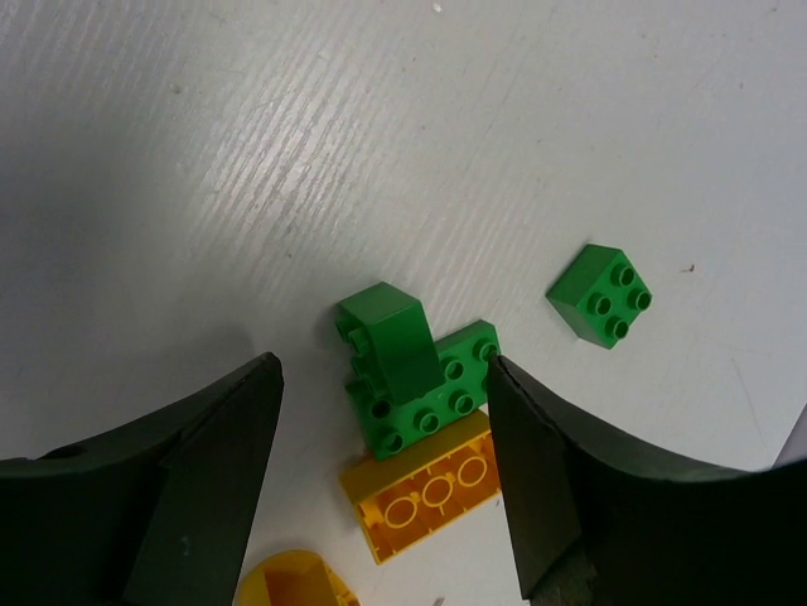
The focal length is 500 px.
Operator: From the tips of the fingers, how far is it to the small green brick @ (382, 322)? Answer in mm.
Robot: 13
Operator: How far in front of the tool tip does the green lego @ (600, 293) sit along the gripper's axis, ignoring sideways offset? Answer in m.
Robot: 0.051
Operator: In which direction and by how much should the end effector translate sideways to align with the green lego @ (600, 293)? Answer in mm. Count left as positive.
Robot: -86
